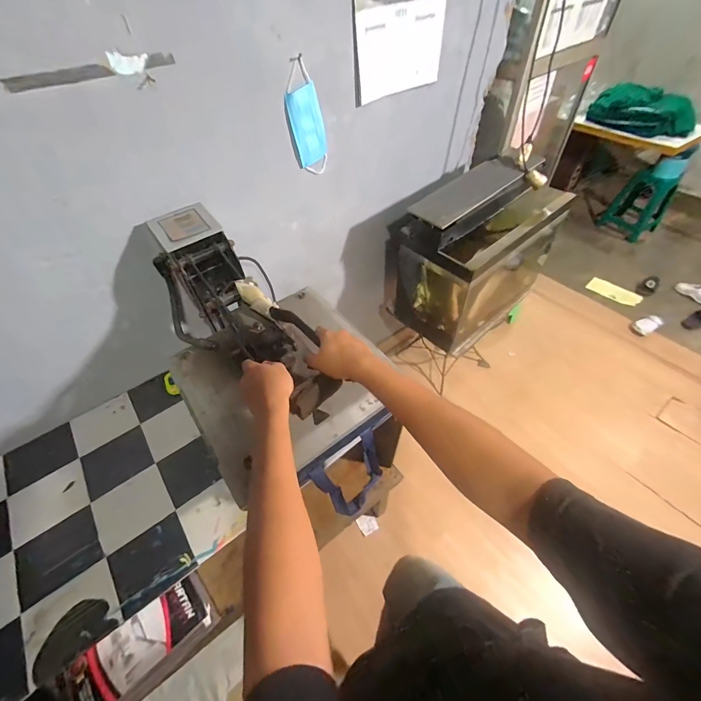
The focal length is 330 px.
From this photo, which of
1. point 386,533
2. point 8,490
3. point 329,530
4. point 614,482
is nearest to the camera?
point 8,490

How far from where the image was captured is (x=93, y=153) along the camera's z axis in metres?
0.669

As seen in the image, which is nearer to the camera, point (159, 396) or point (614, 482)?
point (159, 396)

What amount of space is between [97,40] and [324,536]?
4.108ft

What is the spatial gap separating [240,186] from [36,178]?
405 mm

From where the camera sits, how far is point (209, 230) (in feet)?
2.439

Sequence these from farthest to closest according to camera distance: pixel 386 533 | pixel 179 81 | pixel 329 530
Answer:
pixel 386 533
pixel 329 530
pixel 179 81

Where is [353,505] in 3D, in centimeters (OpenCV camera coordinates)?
(0.6, 29.7, 63.5)

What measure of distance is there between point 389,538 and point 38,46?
5.574ft

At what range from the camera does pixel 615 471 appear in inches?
62.11

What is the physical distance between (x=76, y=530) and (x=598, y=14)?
2346 mm

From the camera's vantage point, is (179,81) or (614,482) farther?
(614,482)

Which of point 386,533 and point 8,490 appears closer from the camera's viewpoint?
point 8,490

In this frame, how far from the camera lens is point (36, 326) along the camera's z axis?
786 millimetres

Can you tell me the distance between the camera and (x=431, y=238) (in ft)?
3.551

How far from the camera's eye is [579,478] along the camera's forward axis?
160.7 centimetres

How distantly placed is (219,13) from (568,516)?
1004 millimetres

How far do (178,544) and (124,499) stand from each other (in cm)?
16.6

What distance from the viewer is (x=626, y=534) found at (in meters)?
0.272

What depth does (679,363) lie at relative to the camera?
203.5cm

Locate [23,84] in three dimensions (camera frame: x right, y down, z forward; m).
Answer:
(-0.552, -0.449, 0.559)

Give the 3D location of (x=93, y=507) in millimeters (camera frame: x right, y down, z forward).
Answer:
(-551, 338, 710)

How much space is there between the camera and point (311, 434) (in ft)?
1.966
